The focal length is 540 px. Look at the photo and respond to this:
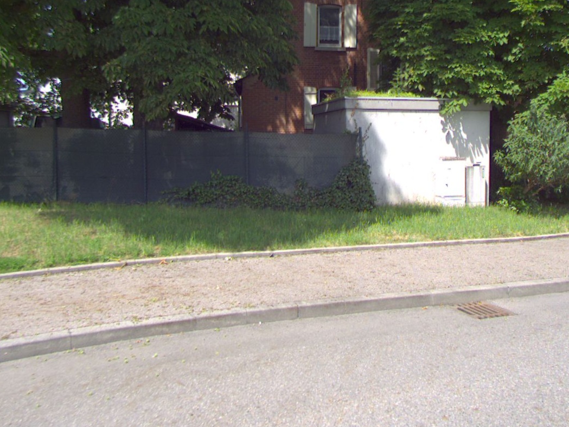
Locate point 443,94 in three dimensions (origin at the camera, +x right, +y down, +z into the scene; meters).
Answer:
(3.68, -2.63, 12.20)

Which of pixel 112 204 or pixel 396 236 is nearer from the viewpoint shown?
pixel 396 236

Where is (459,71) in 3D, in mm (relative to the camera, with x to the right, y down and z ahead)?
(3908, -3033, 11781)

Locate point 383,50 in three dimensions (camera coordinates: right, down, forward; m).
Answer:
(2.48, -3.91, 13.16)

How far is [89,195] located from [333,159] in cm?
489

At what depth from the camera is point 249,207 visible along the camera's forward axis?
10.3m

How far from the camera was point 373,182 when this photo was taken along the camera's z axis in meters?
10.7

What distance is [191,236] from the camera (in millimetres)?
7394

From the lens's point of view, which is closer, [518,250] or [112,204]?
[518,250]

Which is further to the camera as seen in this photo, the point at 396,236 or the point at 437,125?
the point at 437,125

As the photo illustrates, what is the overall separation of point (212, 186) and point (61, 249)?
4.50 m

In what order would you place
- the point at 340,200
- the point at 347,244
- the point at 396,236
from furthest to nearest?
the point at 340,200 > the point at 396,236 > the point at 347,244

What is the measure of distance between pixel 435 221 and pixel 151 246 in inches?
186

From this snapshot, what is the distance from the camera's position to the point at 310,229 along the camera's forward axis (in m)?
8.33

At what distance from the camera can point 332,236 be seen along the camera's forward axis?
25.8 feet

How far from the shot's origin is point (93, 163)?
10662 mm

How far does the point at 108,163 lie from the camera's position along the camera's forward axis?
34.9ft

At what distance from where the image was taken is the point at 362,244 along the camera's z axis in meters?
7.59

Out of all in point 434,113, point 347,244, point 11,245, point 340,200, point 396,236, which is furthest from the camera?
point 434,113

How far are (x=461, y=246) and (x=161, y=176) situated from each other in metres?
5.86

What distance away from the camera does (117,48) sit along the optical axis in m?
9.70

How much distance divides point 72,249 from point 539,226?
294 inches

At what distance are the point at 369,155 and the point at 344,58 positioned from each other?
8.57 meters
